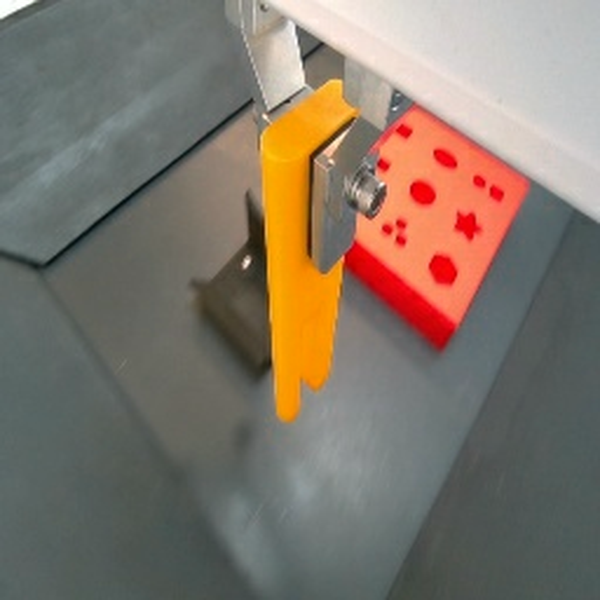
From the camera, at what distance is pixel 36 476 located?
0.298 meters

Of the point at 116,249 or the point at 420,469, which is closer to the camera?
the point at 420,469

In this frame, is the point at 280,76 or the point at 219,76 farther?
the point at 219,76

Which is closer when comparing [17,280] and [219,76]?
[17,280]

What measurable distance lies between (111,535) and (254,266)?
10.96 inches

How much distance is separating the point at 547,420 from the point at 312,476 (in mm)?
240

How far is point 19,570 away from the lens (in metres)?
0.251

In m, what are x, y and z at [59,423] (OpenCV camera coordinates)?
(-0.221, 0.088, 0.343)

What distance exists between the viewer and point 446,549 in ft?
1.106

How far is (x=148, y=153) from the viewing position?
1.787 feet

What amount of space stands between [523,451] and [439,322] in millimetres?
130

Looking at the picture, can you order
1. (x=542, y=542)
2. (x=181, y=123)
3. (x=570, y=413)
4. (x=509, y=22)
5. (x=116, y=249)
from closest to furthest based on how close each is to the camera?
(x=509, y=22), (x=542, y=542), (x=570, y=413), (x=116, y=249), (x=181, y=123)

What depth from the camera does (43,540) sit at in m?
0.270

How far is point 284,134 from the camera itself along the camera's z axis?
121 mm

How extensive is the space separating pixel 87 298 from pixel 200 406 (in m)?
0.190

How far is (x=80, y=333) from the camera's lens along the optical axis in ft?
1.454

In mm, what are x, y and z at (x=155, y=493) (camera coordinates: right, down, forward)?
(-132, 139, 348)

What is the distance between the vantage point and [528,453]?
13.84 inches

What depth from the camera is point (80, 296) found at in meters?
0.468

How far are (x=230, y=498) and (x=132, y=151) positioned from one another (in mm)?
393

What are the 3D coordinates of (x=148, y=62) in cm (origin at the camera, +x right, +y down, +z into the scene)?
(-21.6, -26.7, 54.3)

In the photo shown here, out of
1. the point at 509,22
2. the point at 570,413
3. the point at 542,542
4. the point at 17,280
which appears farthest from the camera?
the point at 17,280

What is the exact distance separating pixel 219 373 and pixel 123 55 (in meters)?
0.380
